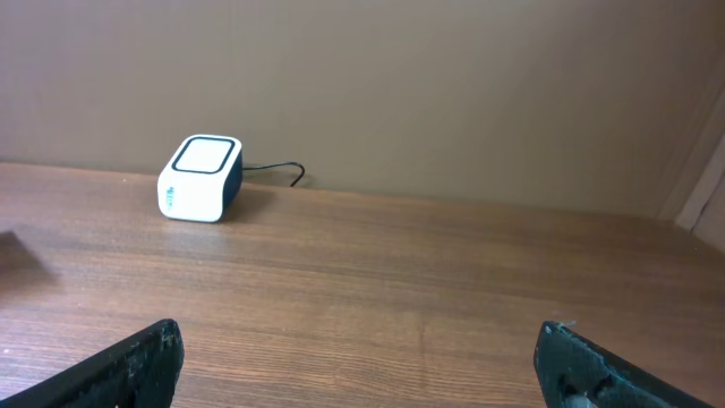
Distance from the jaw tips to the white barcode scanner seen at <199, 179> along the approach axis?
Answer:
~38.2 cm
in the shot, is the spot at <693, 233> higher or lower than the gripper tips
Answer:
Higher
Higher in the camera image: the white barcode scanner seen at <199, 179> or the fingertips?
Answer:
The white barcode scanner seen at <199, 179>
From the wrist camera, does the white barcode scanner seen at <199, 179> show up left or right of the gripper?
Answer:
Left
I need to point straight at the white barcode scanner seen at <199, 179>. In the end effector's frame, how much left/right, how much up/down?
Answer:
21.4 cm left and 10.3 cm down
